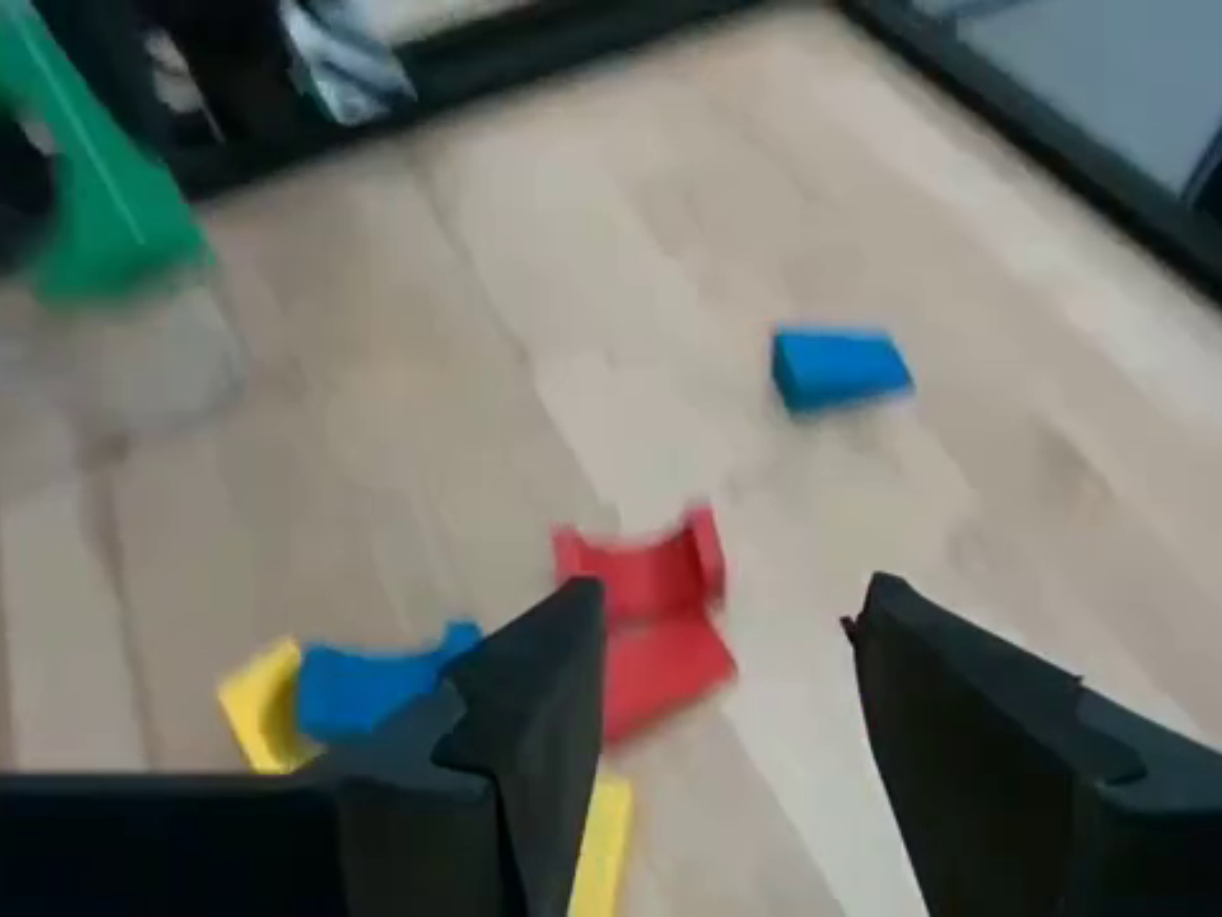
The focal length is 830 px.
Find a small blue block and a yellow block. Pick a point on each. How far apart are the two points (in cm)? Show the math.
Small blue block: pixel (836, 365), depth ~ 35.8 cm
Yellow block: pixel (258, 689), depth ~ 27.8 cm
Gap across the image ~ 24.3 cm
Depth gap = 35.8 - 27.8 = 8.0 cm
Total distance = sqrt(gap across the image**2 + depth gap**2) = sqrt(24.3**2 + 8.0**2) = 25.6 cm
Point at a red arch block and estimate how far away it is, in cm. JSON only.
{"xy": [665, 574], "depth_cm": 31.7}
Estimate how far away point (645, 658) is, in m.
0.292
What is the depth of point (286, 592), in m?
0.330
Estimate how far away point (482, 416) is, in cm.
37.6
